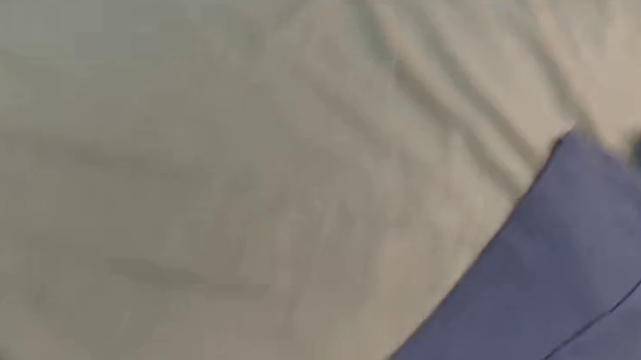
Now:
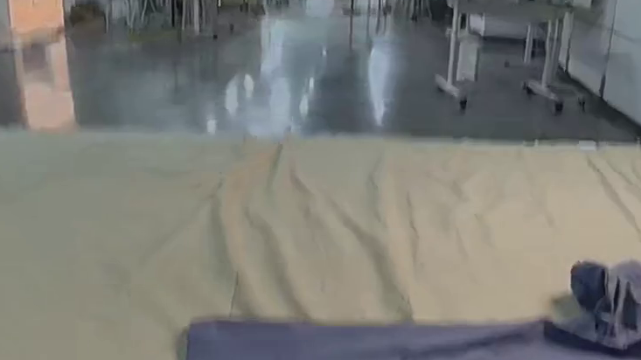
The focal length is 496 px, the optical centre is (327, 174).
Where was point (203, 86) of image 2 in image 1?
out of view
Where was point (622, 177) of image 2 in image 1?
out of view
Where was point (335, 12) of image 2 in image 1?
out of view
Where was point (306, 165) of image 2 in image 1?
out of view
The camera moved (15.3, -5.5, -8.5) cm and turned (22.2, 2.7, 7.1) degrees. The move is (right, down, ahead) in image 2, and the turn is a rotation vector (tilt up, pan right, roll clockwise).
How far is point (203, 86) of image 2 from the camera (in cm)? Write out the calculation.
In image 1: out of view, so can't triangulate
Depth ~ 359.2 cm
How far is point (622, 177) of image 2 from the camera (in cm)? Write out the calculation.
In image 1: out of view, so can't triangulate
Depth ~ 92.5 cm
